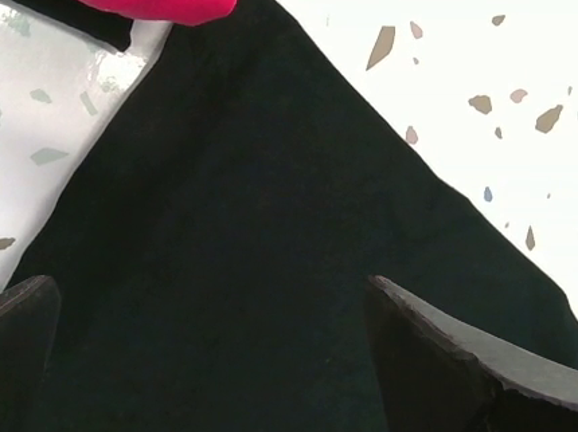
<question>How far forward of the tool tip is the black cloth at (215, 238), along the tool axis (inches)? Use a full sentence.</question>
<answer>The black cloth at (215, 238) lies ahead of the gripper tips, along the gripper axis, by 3.1 in.</answer>
